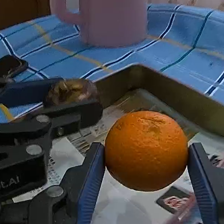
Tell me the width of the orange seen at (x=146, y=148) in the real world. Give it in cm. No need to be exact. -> The orange seen at (x=146, y=148) is roughly 4 centimetres across.
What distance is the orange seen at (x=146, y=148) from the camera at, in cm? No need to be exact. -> The orange seen at (x=146, y=148) is at a depth of 10 centimetres.
